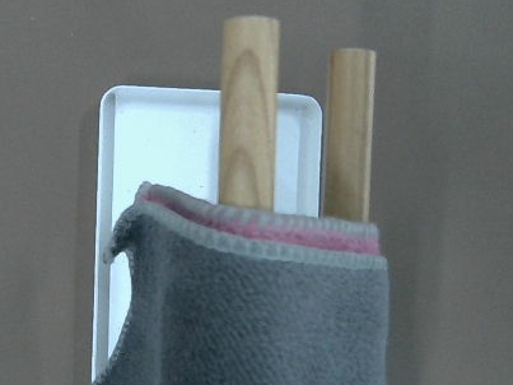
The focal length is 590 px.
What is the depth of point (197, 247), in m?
0.149
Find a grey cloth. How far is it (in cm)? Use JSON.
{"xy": [242, 376], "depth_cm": 14.3}
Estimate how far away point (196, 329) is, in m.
0.149
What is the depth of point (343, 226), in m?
0.160
